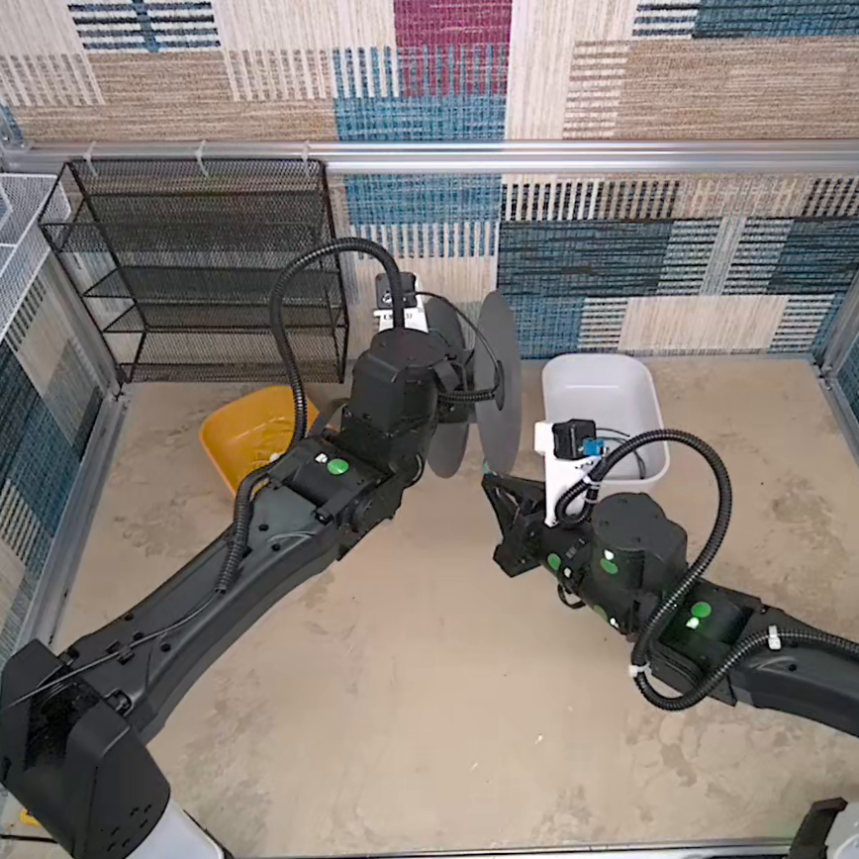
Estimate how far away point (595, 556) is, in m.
0.588
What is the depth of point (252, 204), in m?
1.042
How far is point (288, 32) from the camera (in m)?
0.865
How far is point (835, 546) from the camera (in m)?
1.018
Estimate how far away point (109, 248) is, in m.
1.054
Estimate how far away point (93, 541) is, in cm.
103.3
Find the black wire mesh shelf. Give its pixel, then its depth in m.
(187, 271), 1.124 m
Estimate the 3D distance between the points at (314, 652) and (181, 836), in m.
0.366
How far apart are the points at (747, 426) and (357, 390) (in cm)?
80.1
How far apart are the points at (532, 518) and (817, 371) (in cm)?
83.6
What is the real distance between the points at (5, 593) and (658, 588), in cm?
82.6
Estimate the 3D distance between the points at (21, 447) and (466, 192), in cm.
69.7
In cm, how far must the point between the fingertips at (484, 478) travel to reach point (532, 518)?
10.8
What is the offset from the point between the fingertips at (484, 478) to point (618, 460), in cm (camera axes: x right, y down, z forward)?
10.8, -2.1, -11.0
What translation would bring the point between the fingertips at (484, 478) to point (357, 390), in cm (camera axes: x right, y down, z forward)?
-10.4, -7.6, -18.7
